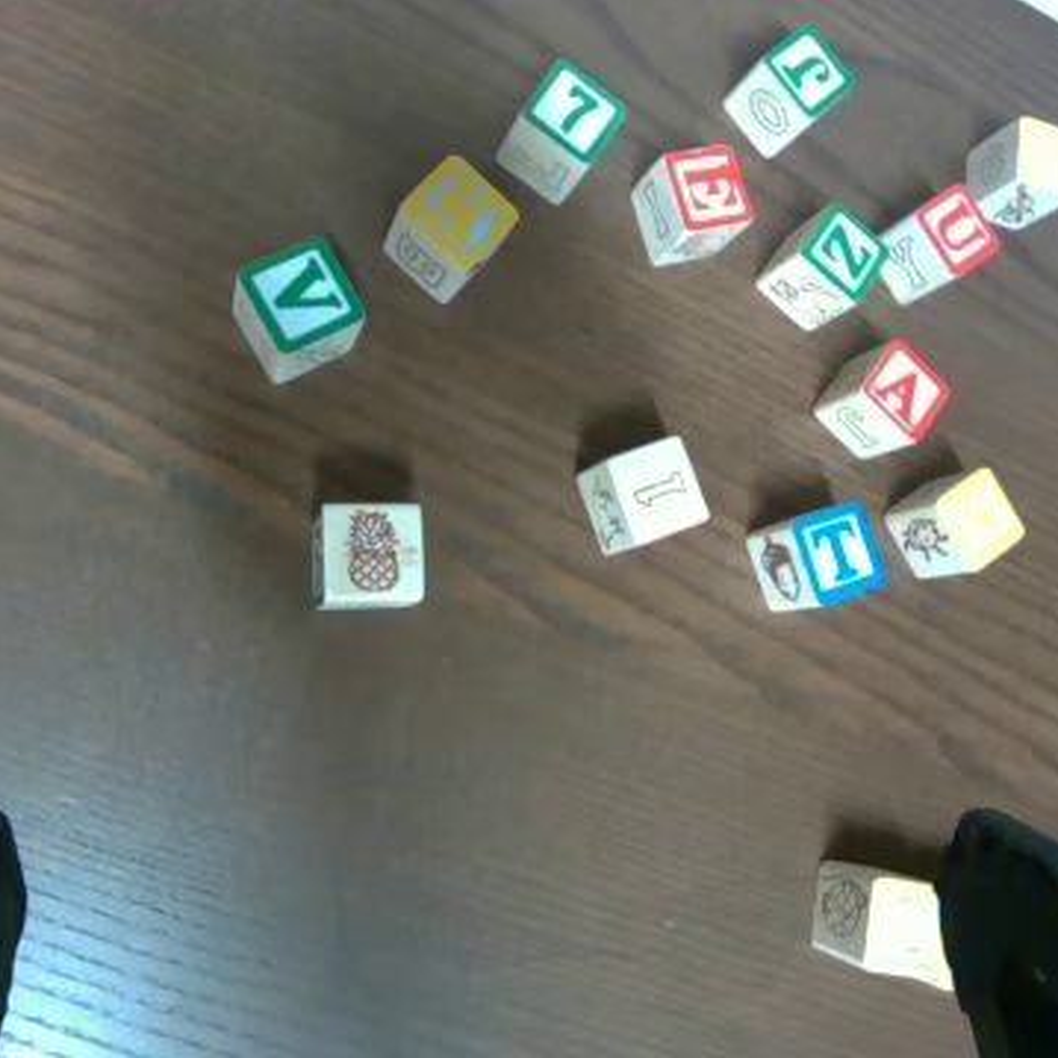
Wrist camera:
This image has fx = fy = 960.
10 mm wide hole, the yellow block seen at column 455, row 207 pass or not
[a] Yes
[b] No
b
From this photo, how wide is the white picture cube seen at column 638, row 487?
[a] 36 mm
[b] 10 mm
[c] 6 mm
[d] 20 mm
a
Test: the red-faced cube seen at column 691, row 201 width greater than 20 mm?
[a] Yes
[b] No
a
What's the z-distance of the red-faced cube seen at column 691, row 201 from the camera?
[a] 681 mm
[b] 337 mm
b
